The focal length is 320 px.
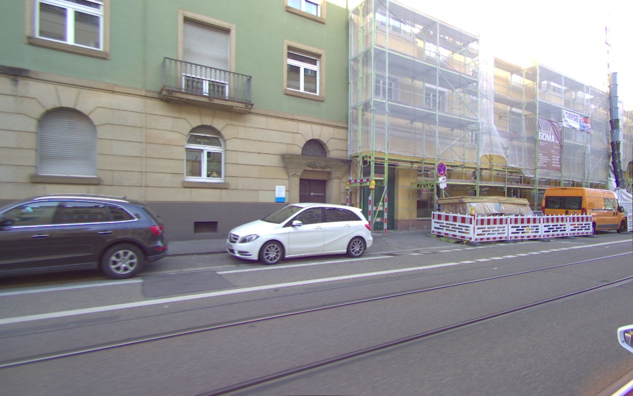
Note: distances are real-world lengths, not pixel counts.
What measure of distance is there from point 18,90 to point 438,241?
13933 mm

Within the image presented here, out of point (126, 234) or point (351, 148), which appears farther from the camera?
point (351, 148)

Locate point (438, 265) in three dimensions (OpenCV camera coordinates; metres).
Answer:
(2.89, 1.50, 7.85)

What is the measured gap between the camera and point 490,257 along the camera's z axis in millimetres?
9110

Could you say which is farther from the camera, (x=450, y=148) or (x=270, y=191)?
(x=450, y=148)

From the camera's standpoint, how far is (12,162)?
877 centimetres

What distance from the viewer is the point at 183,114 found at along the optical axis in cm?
1096

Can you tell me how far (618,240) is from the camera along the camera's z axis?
13.5 metres

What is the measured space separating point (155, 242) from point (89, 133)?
5.27 meters

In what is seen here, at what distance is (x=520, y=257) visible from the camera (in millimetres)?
9143

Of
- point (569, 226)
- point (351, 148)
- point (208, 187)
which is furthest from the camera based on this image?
point (569, 226)

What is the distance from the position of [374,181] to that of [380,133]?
2.19m

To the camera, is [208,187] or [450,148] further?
[450,148]

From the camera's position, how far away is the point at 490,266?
7722 mm

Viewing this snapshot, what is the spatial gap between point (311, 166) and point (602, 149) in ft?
79.5

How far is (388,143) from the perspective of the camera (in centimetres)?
1575

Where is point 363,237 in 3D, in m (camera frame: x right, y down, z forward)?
(1.37, 1.07, 9.91)

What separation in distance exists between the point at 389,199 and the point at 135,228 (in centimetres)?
1202

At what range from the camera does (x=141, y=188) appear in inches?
407

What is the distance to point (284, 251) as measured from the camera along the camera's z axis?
8.62 metres

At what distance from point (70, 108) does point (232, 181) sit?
5.15 metres

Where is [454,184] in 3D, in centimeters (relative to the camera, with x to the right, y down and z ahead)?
(733, -80, 1757)

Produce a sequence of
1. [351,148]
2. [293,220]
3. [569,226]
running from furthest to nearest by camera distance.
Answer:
[569,226], [351,148], [293,220]
